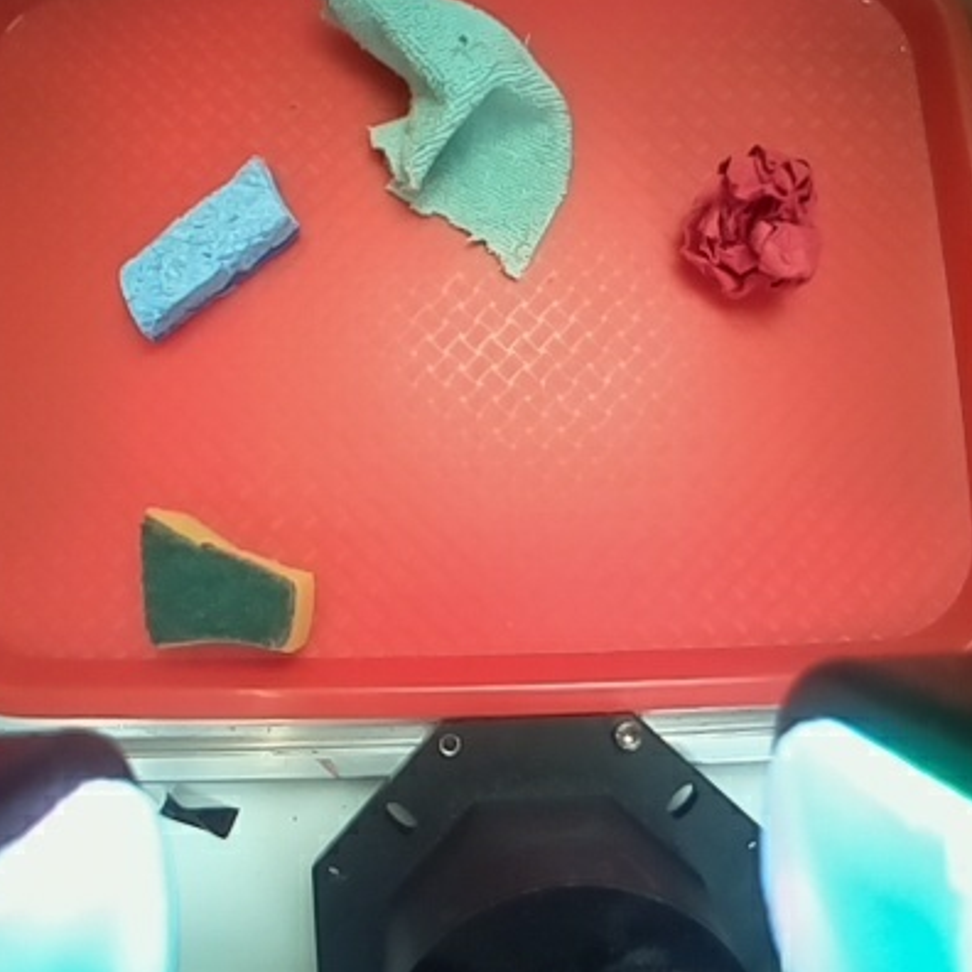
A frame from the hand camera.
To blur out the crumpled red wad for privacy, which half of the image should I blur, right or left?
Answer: right
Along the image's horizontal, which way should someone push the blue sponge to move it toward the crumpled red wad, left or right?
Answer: right
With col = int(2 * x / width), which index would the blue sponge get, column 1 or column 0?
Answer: column 0
